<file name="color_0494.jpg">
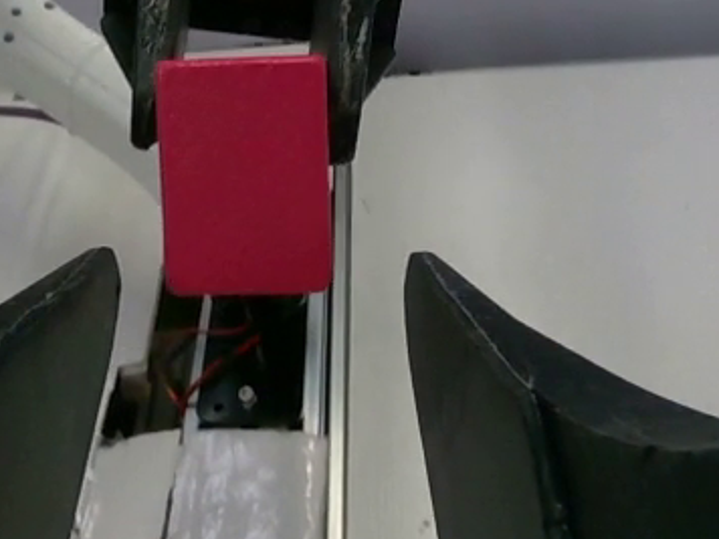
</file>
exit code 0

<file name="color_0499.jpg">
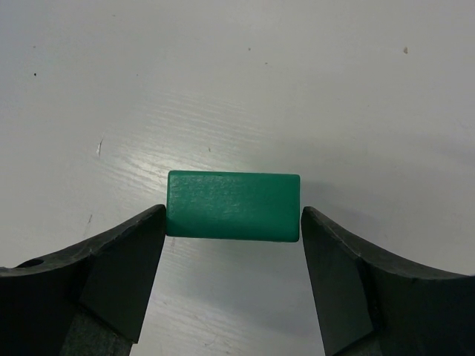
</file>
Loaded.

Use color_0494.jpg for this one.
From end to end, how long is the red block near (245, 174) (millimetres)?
44
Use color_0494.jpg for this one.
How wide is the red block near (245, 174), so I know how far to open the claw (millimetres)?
31
